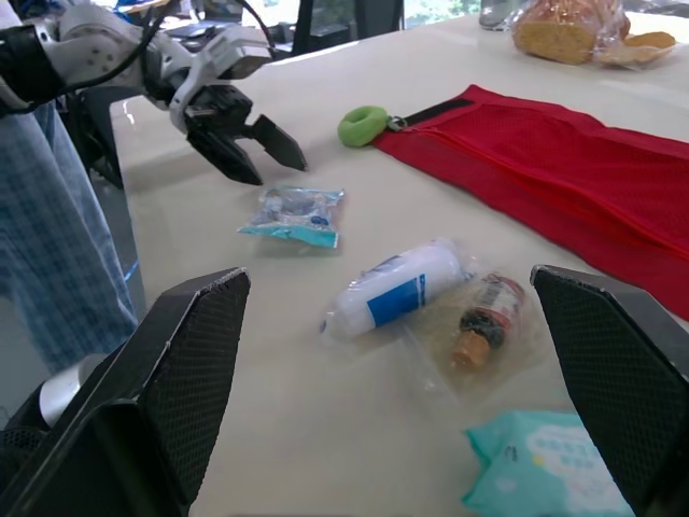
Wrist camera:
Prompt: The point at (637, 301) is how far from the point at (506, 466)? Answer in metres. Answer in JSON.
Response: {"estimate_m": 0.123}

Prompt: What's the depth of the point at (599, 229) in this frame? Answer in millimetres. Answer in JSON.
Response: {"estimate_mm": 293}

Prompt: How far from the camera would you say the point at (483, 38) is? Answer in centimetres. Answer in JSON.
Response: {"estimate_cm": 70.1}

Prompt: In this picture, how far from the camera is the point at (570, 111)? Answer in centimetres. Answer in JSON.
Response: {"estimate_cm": 41.9}

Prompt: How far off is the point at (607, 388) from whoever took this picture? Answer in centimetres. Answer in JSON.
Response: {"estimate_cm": 7.3}

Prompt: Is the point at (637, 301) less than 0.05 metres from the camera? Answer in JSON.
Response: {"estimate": false}

